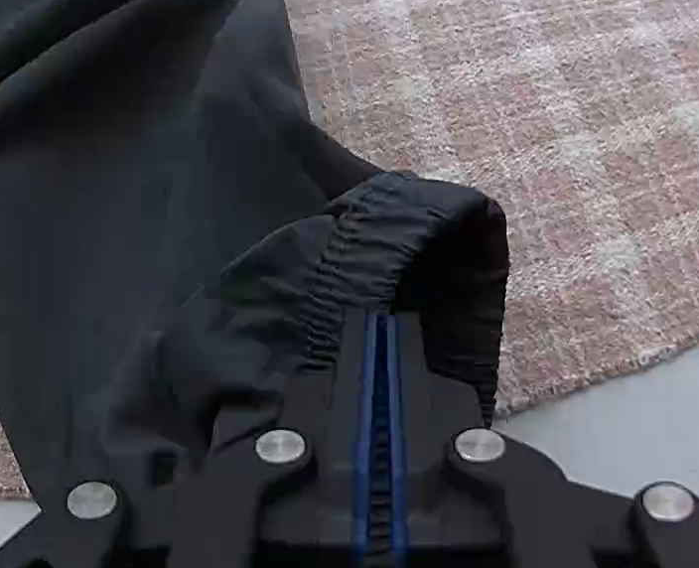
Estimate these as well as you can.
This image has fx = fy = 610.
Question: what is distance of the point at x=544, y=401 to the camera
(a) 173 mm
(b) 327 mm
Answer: a

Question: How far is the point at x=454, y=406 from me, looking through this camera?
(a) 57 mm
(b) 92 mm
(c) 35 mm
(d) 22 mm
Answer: b

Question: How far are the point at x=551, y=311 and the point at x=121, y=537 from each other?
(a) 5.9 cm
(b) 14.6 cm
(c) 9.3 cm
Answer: b

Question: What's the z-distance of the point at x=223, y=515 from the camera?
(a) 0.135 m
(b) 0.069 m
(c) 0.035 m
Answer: b

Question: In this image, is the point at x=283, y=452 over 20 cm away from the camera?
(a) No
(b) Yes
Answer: a

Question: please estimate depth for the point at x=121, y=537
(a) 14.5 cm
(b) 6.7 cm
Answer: b

